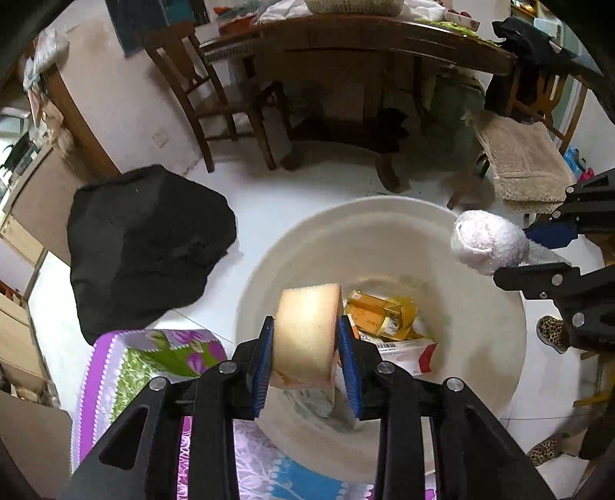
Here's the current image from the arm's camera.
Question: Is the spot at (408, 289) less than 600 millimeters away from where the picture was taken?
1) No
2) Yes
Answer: 2) Yes

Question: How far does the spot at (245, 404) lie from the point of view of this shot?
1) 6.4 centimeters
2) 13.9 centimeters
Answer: 1) 6.4 centimeters

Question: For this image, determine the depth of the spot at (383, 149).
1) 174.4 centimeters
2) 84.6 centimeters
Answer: 2) 84.6 centimeters

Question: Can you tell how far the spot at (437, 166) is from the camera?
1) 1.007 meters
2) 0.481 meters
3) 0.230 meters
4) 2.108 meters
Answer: 1) 1.007 meters

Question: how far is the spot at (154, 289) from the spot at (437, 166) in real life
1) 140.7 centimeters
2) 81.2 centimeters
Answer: 1) 140.7 centimeters

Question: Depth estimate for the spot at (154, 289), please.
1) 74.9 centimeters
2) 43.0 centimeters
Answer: 1) 74.9 centimeters

